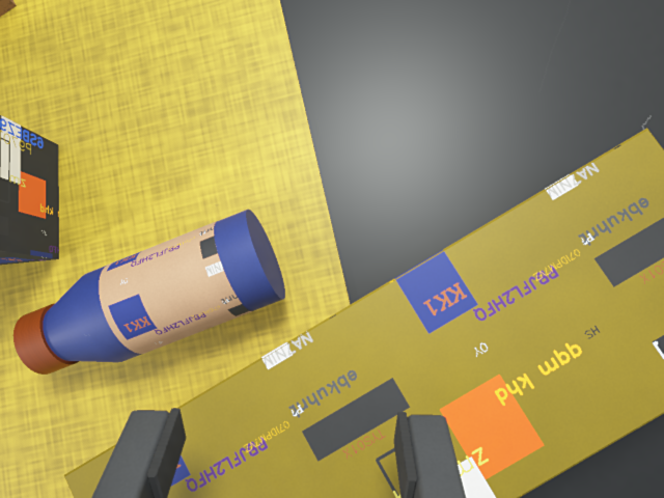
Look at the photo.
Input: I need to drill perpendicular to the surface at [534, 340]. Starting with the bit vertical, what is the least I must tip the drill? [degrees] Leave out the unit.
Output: 0
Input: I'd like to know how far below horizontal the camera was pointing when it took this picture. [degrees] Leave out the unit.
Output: 81
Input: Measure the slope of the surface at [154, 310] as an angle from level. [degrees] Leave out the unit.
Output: 24
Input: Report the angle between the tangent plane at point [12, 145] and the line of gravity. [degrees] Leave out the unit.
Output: 0
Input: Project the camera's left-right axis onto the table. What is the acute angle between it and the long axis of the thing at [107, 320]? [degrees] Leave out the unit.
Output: 21
